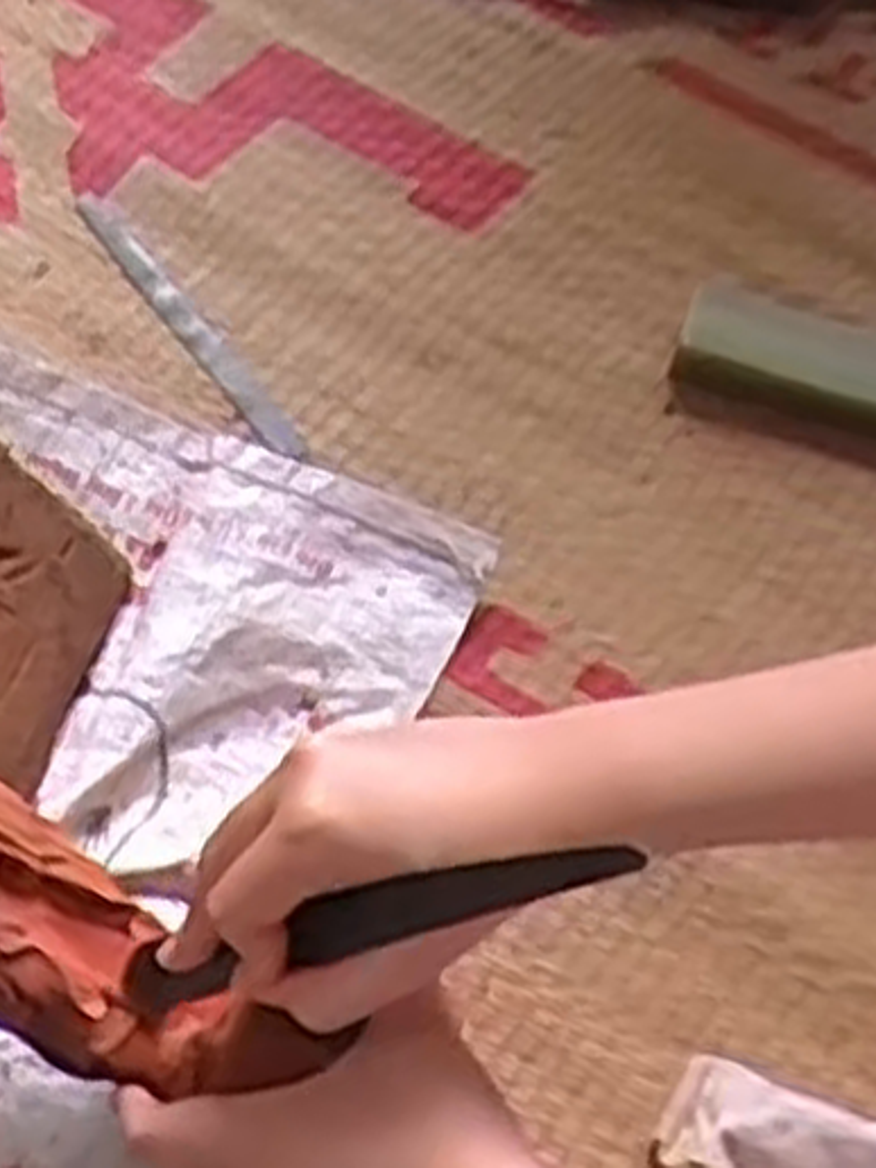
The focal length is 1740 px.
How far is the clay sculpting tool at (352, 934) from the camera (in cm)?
48.8
